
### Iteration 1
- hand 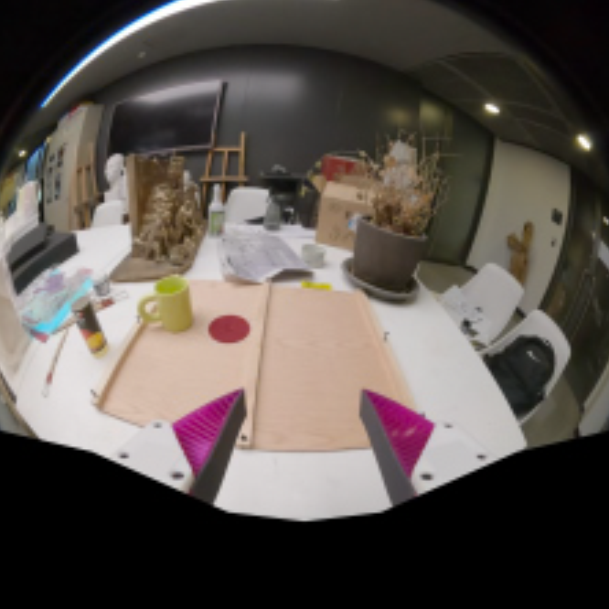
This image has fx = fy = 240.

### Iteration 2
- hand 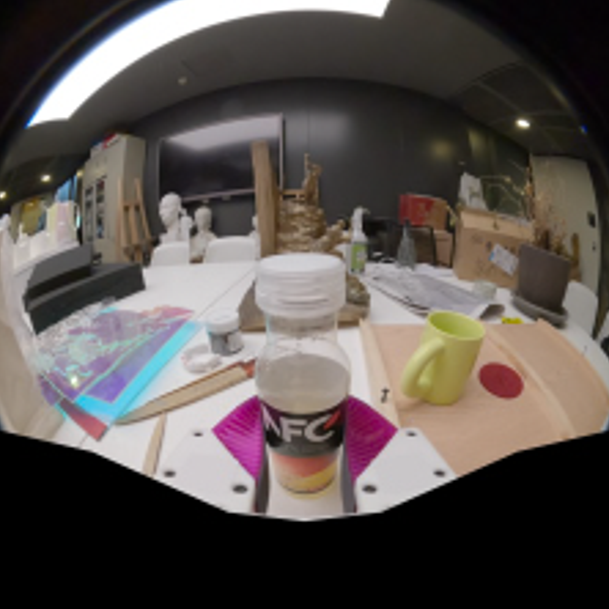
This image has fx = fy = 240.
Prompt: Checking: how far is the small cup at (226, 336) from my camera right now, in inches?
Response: about 14.0 in

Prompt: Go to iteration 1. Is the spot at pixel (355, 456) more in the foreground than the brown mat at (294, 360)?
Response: yes

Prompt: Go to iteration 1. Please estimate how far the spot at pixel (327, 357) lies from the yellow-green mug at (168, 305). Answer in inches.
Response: about 13.0 in

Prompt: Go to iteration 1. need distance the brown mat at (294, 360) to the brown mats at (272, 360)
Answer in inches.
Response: about 1.6 in

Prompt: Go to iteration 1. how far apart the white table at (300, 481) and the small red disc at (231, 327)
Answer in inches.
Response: about 13.3 in

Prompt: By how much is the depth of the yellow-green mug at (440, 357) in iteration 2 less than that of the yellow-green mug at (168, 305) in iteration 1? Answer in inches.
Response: 7.5 in

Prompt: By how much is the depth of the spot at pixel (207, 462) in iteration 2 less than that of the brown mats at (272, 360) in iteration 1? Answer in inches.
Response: 14.5 in

